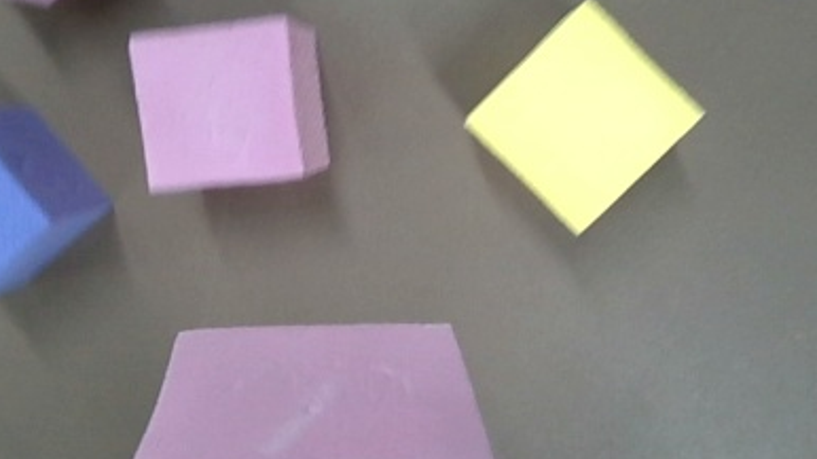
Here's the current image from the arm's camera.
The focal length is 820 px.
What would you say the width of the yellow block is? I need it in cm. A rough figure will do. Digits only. 6
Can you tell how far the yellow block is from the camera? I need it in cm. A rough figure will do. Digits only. 30
